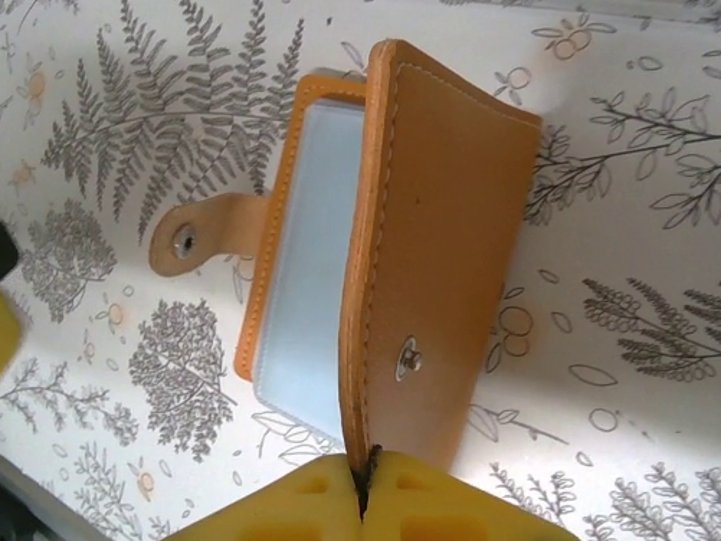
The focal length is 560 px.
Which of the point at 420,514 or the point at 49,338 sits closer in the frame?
the point at 420,514

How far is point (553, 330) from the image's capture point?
0.145 meters

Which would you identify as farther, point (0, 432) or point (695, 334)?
point (0, 432)

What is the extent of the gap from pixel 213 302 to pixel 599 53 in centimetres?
14.9

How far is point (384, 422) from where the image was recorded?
0.353 ft

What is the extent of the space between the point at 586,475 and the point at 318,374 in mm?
76

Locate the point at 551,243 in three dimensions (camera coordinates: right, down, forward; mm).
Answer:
(49, -7, 145)

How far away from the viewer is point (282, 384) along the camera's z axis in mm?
171

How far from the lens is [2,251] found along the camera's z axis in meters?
0.162

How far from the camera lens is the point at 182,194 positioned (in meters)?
0.216

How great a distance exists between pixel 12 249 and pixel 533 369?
0.502 feet

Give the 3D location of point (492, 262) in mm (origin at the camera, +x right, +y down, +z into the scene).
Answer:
(32, -2, 138)

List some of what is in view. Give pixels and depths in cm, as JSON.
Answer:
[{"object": "holder", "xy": [451, 215], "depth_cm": 11.0}]

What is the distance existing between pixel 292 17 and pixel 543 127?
93 mm

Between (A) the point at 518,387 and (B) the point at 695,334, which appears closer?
(B) the point at 695,334

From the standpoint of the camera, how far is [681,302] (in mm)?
130

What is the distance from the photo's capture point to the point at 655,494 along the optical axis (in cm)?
13.4

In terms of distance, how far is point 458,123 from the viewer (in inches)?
4.08
